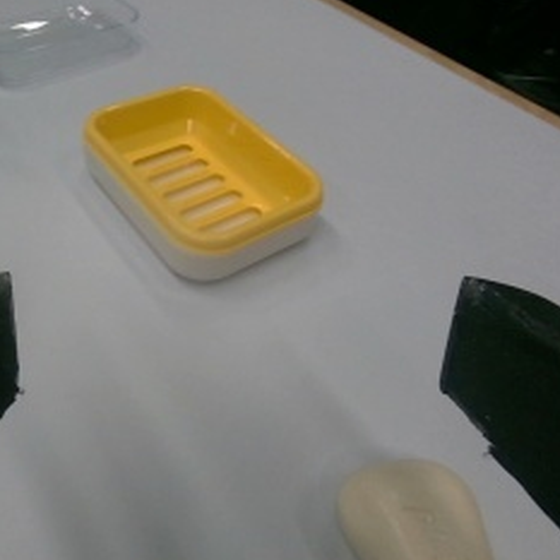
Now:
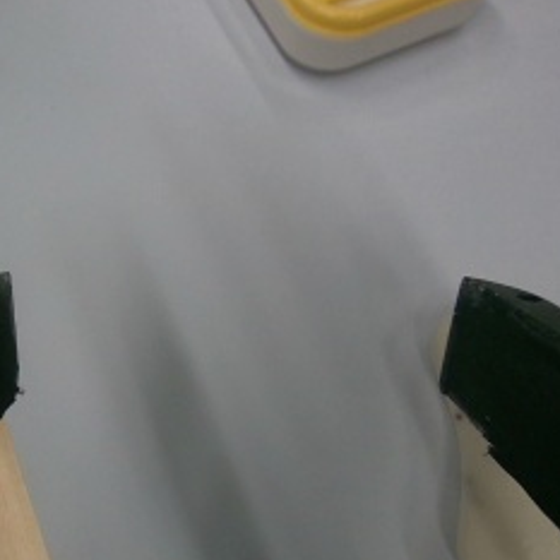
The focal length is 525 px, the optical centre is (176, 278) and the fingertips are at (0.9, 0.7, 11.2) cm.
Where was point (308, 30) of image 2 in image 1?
[188, 251]
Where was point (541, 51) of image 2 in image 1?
[372, 252]
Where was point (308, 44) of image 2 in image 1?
[190, 261]
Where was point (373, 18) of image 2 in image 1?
[237, 238]
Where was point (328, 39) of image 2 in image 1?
[205, 256]
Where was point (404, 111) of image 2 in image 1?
[278, 306]
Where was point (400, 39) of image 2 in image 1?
[262, 252]
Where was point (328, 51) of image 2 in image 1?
[206, 265]
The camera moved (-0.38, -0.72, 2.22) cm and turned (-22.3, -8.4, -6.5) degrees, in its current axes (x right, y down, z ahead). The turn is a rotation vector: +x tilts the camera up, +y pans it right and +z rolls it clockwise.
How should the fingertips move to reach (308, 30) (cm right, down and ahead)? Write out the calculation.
Same point in image 1: (188, 251)
Lens distortion: small, but the shift is too small to rely on once the turn is undone
Depth ≈ 20.2 cm
Right of the camera = (x − centre x) × depth ÷ focal length = (308 − 176) × 20.2 ÷ 525 = 5.1 cm
Down from the camera = (y − centre y) × depth ÷ focal length = (30 − 278) × 20.2 ÷ 525 = -9.5 cm
From the fingertips = (right, down, depth) − fingertips = (5.1, -9.5, 20.2) − (0.9, 0.7, 11.2) = (4.2, -10.2, 9.0) cm
Between the fingers? no
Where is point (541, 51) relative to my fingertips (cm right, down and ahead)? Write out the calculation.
Same point in image 1: (372, 252)
Lens distortion: small, but the shift is too small to rely on once the turn is undone
Depth ≈ 23.5 cm
Right of the camera ≈ 16.6 cm
Down from the camera ≈ -10.3 cm
From the fingertips = (right, down, depth) − fingertips = (16.6, -10.3, 23.5) − (0.9, 0.7, 11.2) = (15.7, -11.0, 12.3) cm
Between the fingers? no
